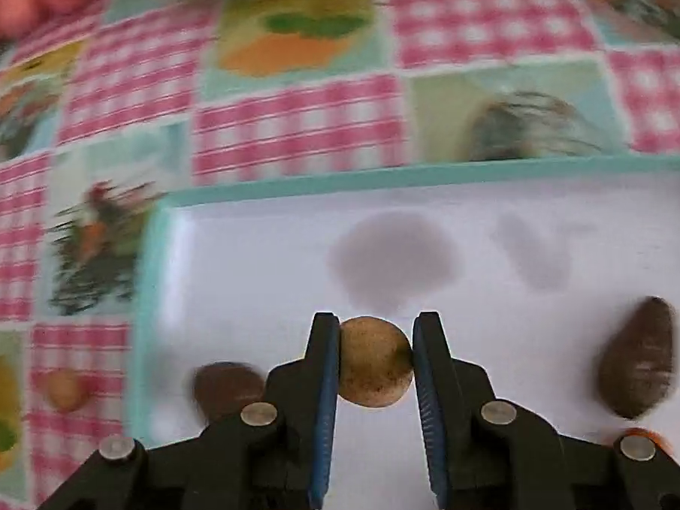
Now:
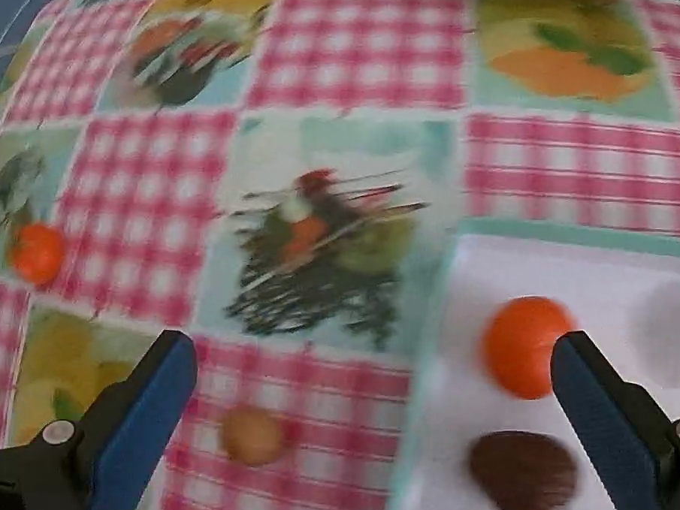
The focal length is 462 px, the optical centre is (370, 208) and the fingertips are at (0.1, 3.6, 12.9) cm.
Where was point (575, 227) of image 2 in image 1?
[271, 184]
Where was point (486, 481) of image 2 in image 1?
[204, 405]
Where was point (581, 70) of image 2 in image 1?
[296, 46]
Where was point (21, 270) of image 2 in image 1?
out of view
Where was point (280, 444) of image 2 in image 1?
[77, 391]
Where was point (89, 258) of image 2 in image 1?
out of view
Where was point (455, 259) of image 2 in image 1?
[172, 231]
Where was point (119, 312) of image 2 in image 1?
out of view
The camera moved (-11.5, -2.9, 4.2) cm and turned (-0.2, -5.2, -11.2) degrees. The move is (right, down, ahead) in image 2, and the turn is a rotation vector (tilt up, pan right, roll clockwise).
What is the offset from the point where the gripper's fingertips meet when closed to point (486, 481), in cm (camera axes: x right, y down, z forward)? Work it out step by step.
Match in image 1: (204, 405)
Lens distortion: too large to triangulate
Depth ~ 14.3 cm
Right of the camera ~ 4.2 cm
Down from the camera ~ 9.9 cm
Offset = (right, down, depth) - fingertips = (4.2, 9.9, 14.3) - (0.1, 3.6, 12.9) = (4.1, 6.3, 1.4) cm
If I closed now, would that point be between the fingertips? no
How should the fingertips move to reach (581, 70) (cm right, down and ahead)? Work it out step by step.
Match in image 1: (296, 46)
Lens distortion: too large to triangulate
Depth ~ 22.7 cm
Right of the camera ~ 11.6 cm
Down from the camera ~ -7.6 cm
Offset = (right, down, depth) - fingertips = (11.6, -7.6, 22.7) - (0.1, 3.6, 12.9) = (11.5, -11.2, 9.8) cm
If I closed now, would that point be between the fingertips? no
